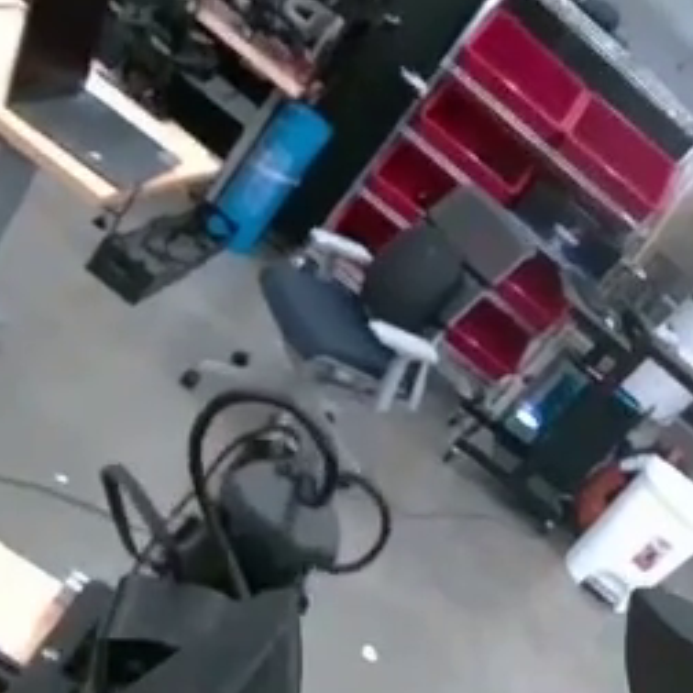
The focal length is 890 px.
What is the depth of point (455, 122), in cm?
380.1
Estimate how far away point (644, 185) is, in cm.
396.5
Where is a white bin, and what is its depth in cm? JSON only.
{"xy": [661, 523], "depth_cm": 374.7}
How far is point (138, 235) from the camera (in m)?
1.842
